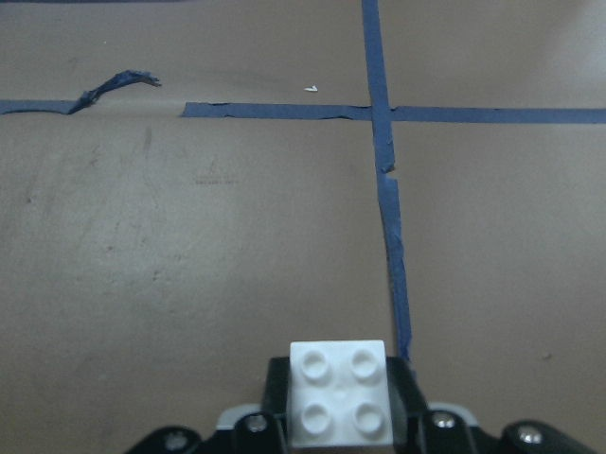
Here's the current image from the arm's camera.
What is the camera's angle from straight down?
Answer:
Roughly 27°.
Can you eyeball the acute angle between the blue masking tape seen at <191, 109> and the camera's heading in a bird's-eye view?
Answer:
Roughly 90°.
